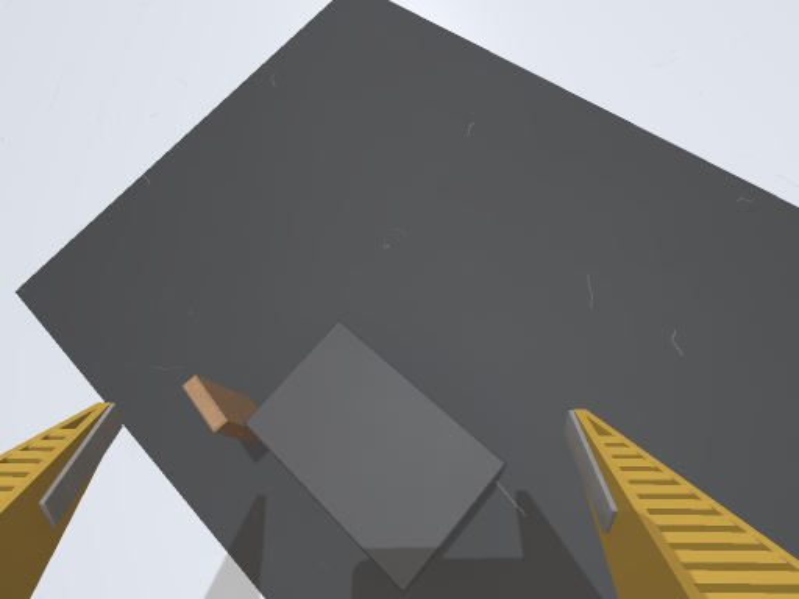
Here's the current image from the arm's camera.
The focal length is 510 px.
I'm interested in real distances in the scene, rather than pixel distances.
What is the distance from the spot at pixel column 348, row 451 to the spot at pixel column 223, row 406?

5.4 centimetres

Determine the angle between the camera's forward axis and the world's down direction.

23°

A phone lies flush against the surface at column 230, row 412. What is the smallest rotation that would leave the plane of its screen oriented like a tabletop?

89°

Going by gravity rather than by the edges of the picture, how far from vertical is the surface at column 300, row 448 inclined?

90°

